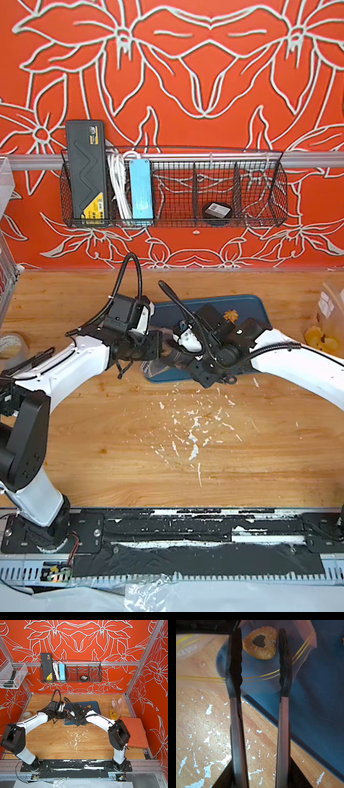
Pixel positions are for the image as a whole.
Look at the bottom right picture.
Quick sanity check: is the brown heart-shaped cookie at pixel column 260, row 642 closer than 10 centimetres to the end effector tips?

No

